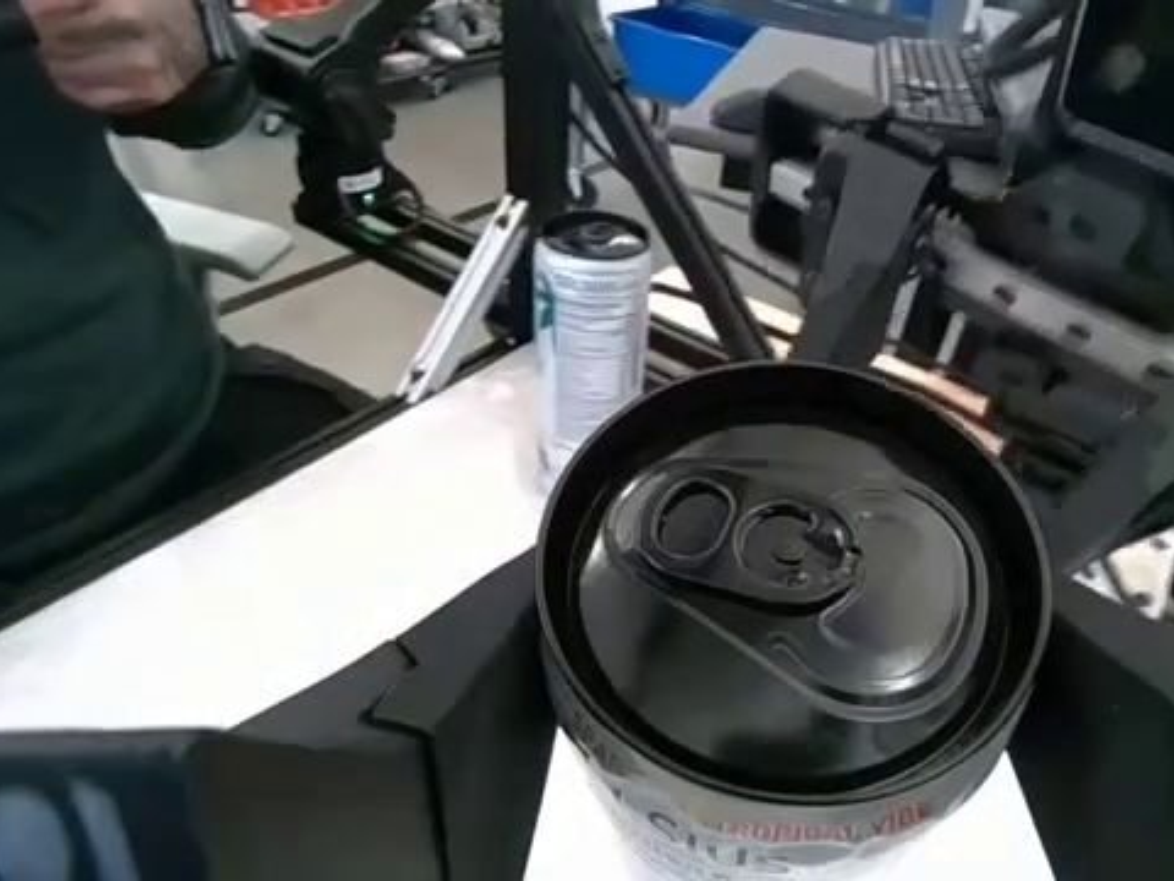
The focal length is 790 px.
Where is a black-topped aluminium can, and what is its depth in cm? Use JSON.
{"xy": [595, 243], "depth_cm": 37.7}
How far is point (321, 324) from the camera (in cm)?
214.6
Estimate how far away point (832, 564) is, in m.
0.09
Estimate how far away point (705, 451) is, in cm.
9.9
